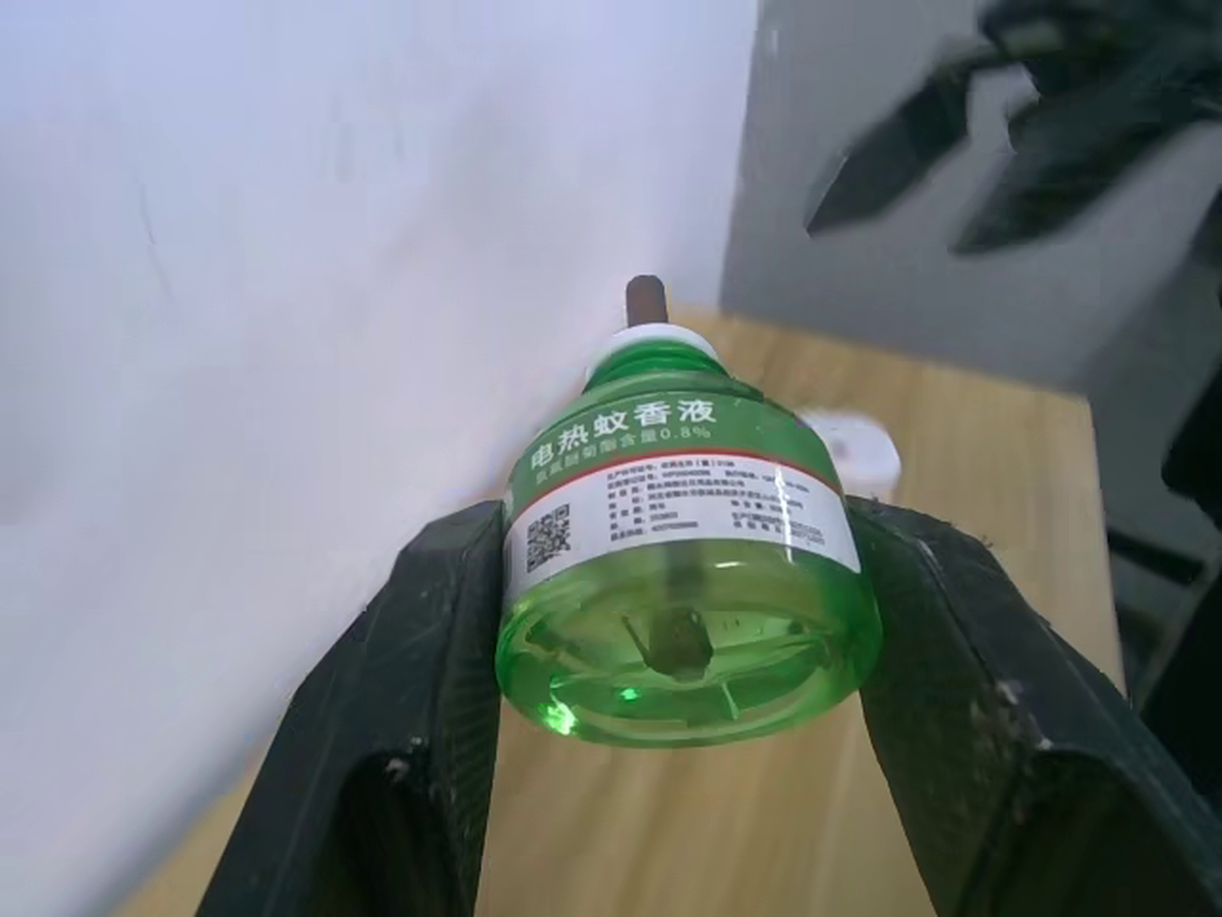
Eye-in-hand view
The real-world length of the green liquid bottle at (682, 583) comes to approximately 5.6 cm.
Relative to the camera, the green liquid bottle at (682, 583) sits at a depth of 7.1 cm.
To grasp the green liquid bottle at (682, 583), the gripper must open about 3.7 cm.
